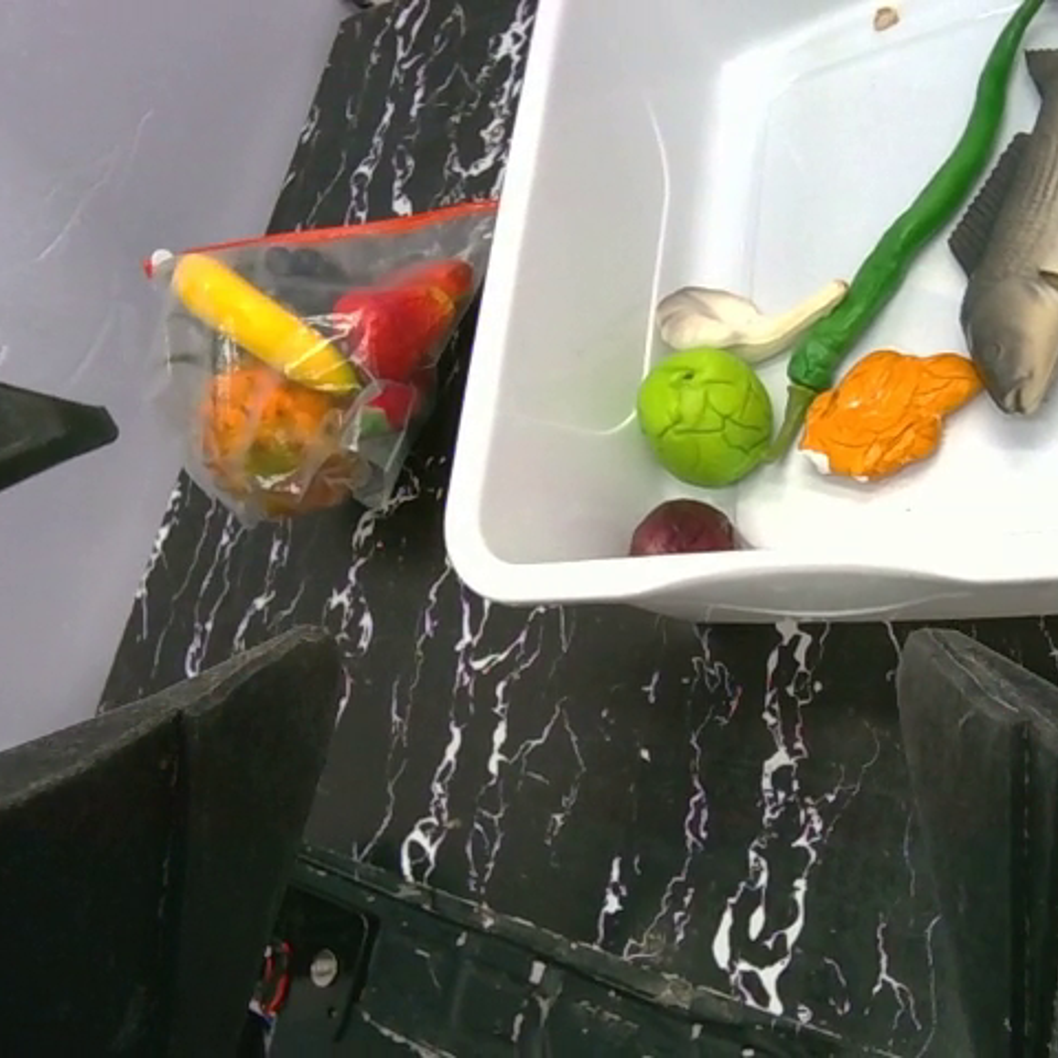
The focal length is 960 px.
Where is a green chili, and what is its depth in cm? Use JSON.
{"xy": [827, 342], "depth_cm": 48.2}
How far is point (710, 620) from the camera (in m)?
0.486
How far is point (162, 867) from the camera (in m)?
0.095
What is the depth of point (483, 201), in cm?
69.4
